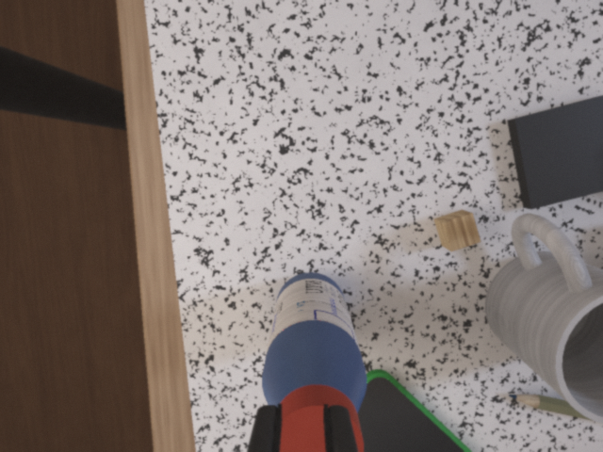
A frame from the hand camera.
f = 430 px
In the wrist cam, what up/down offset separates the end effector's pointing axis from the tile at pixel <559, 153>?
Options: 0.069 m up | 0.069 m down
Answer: 0.069 m up
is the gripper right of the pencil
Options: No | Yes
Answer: No
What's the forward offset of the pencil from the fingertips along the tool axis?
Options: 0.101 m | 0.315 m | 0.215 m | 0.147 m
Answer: 0.147 m
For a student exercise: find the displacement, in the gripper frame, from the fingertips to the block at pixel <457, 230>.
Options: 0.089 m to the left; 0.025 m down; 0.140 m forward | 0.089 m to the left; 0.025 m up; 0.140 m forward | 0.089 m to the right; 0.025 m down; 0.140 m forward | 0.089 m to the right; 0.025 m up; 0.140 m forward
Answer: 0.089 m to the right; 0.025 m up; 0.140 m forward
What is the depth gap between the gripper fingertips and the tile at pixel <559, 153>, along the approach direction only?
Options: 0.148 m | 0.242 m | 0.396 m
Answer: 0.148 m
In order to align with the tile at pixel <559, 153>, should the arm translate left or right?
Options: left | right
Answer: right
